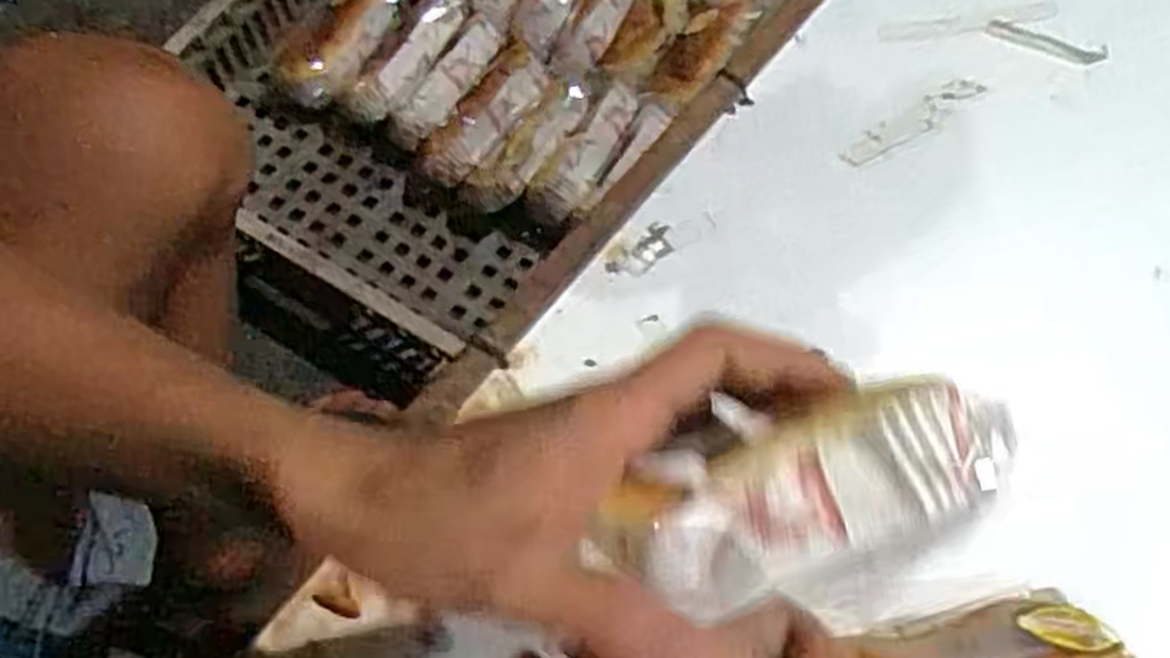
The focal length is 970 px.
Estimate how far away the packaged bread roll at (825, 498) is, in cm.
25.8
